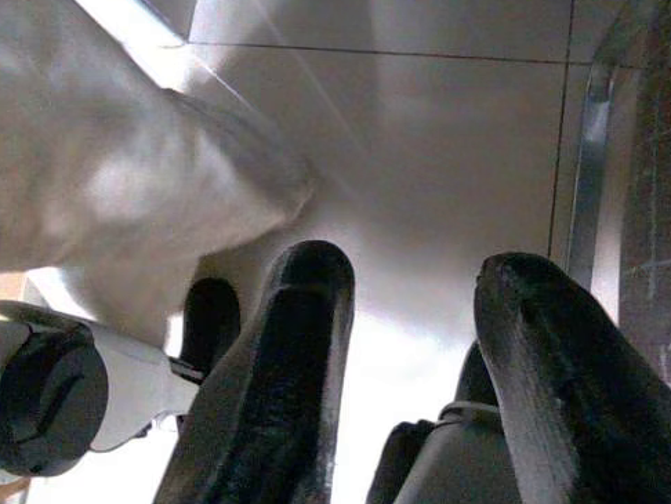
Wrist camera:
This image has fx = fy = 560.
Where in the image can you see a tiled floor?
Answer:
(399, 83)
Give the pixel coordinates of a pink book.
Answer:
No pink book in this image.
